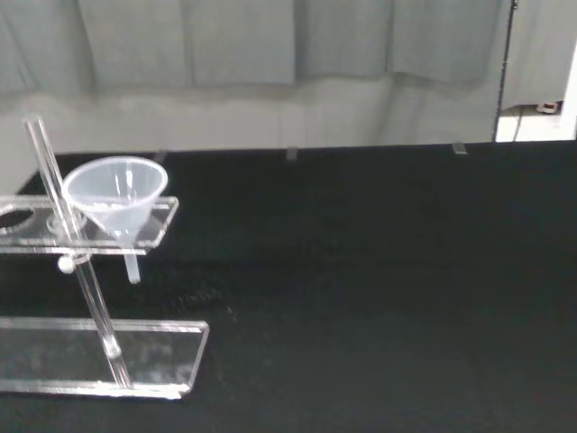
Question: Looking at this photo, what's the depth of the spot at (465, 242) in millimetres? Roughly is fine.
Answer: 763 millimetres

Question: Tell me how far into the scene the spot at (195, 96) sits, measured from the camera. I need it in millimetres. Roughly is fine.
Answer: 1376 millimetres

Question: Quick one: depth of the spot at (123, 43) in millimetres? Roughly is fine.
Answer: 1289 millimetres

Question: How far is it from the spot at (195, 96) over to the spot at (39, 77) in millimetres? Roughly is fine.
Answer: 375 millimetres

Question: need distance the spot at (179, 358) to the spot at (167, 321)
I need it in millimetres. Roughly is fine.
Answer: 65 millimetres

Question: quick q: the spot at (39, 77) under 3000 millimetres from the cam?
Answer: Yes

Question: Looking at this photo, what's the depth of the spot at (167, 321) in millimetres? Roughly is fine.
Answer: 665 millimetres

